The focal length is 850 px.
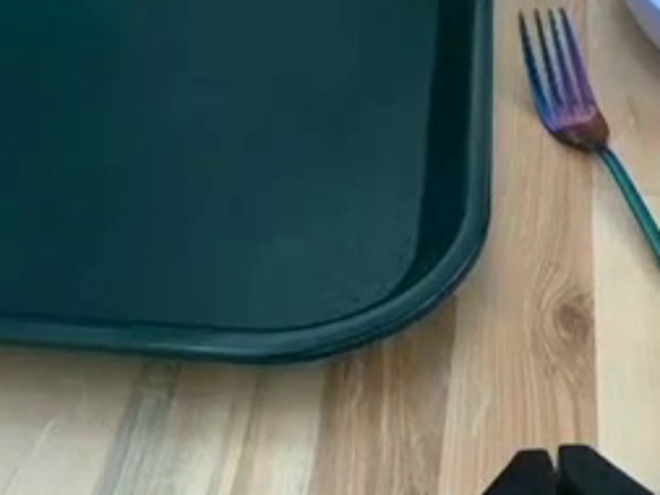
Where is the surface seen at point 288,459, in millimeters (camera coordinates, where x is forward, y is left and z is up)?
(225, 11, -56)

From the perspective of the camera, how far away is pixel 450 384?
0.787 feet

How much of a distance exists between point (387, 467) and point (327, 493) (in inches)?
0.68

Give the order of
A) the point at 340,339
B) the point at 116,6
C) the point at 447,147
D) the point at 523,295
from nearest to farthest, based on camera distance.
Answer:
1. the point at 340,339
2. the point at 523,295
3. the point at 447,147
4. the point at 116,6

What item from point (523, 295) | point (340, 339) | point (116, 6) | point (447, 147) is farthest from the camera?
point (116, 6)

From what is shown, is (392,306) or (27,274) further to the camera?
(27,274)

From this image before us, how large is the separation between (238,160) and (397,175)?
0.06m

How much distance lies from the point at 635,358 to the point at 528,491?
17.5 cm

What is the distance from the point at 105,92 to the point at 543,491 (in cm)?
28.0

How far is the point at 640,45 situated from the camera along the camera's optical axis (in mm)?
357

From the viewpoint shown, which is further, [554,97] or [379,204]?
[554,97]

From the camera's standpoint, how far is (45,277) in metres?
0.27

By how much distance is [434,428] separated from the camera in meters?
0.23

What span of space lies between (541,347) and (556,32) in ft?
0.56

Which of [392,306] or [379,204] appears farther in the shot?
[379,204]

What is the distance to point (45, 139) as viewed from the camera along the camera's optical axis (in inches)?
12.40

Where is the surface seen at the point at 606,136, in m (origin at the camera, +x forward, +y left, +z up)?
(0.309, -0.103, 0.042)

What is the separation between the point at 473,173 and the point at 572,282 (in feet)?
0.16

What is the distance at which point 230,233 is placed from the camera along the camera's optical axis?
28.2 centimetres

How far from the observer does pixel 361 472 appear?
222mm

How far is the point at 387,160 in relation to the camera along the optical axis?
30.5 centimetres

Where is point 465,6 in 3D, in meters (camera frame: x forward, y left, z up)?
(0.370, -0.059, 0.103)

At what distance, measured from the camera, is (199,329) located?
231 millimetres
